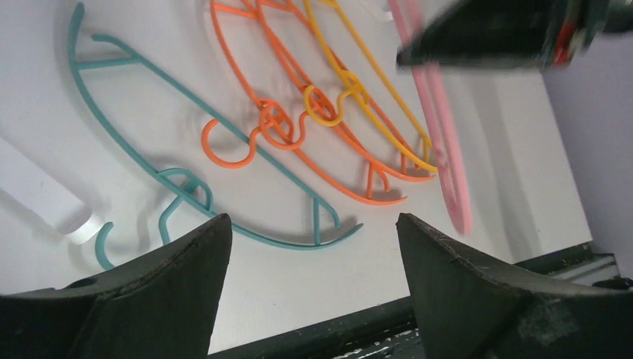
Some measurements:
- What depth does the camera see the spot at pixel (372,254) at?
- approx. 419 mm
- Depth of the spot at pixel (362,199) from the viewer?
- approx. 417 mm
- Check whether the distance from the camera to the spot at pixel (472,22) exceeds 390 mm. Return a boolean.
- false
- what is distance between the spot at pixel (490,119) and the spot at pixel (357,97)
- approx. 326 mm
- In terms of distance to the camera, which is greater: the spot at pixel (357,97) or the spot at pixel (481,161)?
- the spot at pixel (481,161)
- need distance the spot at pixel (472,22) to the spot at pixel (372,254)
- approx. 297 mm
